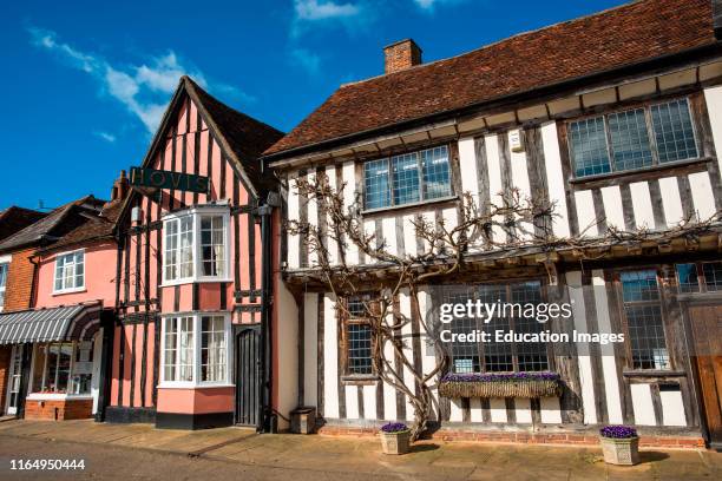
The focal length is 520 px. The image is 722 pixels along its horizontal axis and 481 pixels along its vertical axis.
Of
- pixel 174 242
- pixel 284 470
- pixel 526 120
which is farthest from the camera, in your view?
pixel 174 242

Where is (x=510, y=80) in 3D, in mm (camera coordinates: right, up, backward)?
(3011, 3225, -10531)

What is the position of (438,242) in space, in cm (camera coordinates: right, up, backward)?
(154, -4, -1038)

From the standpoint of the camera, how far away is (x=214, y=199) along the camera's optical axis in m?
13.2

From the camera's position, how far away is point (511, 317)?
9828 millimetres

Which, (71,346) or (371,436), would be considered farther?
(71,346)

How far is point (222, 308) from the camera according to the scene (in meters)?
12.5

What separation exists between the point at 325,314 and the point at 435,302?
2.65 meters

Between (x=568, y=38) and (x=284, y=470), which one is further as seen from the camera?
(x=568, y=38)

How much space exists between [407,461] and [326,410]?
10.0ft

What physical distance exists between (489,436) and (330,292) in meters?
4.45

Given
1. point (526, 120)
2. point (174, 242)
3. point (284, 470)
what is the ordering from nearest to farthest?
point (284, 470), point (526, 120), point (174, 242)

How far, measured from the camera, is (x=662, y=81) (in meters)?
8.85

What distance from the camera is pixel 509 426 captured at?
9.52m

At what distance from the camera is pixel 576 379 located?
916 centimetres

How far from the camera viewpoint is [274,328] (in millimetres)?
11742

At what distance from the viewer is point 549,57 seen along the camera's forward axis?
11.0 meters

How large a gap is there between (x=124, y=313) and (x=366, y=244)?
7844mm

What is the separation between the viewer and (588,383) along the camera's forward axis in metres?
9.08

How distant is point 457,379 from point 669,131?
5.74m

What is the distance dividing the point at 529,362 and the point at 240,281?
6772mm

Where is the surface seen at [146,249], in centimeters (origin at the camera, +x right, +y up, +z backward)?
(-591, -24, -1441)

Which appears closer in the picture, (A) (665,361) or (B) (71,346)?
(A) (665,361)
